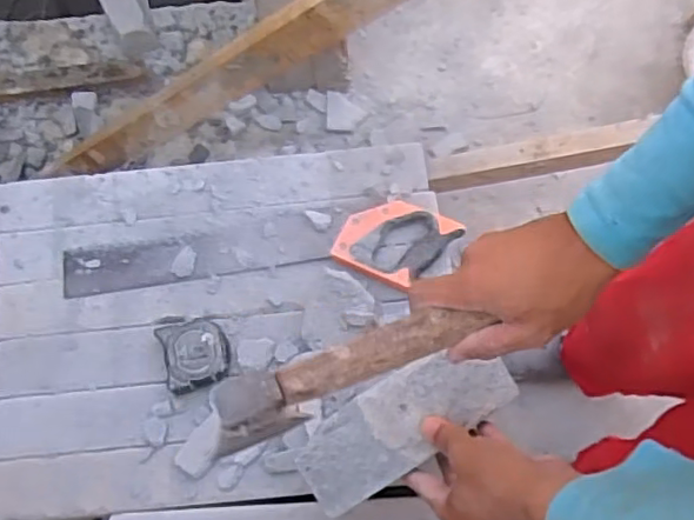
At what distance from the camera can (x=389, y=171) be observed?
0.94 m

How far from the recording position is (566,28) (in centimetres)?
144.8

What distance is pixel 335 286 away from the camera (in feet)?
2.78

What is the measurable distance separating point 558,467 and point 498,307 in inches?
4.75

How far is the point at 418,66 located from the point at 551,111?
0.926ft

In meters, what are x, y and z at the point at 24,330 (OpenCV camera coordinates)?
(-0.404, 0.088, 0.875)

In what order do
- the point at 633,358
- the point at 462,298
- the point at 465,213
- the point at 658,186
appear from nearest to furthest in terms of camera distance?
the point at 658,186, the point at 462,298, the point at 633,358, the point at 465,213

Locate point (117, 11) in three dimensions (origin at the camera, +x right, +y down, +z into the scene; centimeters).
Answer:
(-45.8, -49.6, 139.3)

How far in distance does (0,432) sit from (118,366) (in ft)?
0.50

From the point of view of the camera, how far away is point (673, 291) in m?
0.65

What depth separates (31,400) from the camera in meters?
0.85

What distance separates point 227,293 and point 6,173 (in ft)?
2.34

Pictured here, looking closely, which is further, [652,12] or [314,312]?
[652,12]

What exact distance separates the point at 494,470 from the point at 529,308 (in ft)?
0.40

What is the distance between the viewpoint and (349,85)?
139.9 cm

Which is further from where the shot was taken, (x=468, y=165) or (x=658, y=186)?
(x=468, y=165)

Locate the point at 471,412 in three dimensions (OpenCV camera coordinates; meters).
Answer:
(0.105, 0.129, 0.590)

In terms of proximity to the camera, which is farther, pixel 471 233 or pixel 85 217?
pixel 471 233

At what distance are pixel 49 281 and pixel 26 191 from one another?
13.6cm

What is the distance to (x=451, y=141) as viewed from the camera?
4.499 ft

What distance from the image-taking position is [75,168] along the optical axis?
116.4cm

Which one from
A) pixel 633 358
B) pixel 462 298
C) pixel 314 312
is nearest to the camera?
pixel 462 298

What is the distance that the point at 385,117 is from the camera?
1393 millimetres
